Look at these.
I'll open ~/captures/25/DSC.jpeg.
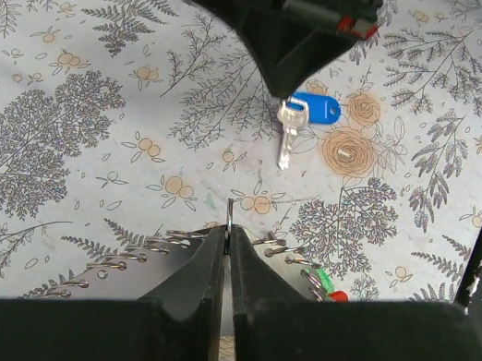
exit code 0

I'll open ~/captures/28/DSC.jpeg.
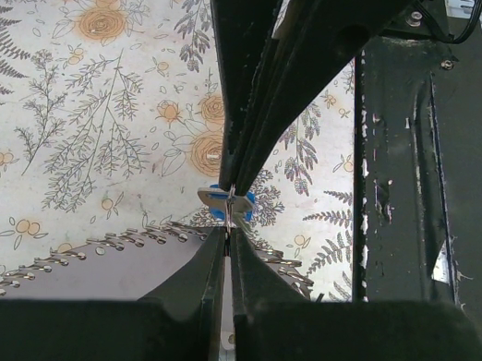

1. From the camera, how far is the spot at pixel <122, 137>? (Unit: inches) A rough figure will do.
11 inches
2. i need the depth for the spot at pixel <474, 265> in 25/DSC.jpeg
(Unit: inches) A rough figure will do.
10 inches
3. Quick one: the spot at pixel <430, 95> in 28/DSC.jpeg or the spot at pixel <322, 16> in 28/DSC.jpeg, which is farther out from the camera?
The spot at pixel <430, 95> in 28/DSC.jpeg
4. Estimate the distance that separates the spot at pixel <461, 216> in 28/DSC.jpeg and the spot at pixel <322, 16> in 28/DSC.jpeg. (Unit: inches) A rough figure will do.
9 inches
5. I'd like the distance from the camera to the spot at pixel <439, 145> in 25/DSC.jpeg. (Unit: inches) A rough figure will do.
11 inches
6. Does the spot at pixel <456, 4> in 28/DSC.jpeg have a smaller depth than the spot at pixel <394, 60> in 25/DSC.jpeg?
No
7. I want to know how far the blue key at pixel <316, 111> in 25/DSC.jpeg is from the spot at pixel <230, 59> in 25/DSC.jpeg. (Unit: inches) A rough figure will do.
3 inches
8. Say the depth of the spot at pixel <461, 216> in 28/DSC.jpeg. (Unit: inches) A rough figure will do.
10 inches
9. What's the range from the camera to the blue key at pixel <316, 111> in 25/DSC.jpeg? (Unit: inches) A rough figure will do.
11 inches
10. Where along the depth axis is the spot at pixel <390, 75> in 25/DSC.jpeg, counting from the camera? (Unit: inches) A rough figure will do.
12 inches
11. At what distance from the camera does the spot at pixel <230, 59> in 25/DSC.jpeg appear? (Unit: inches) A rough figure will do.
11 inches
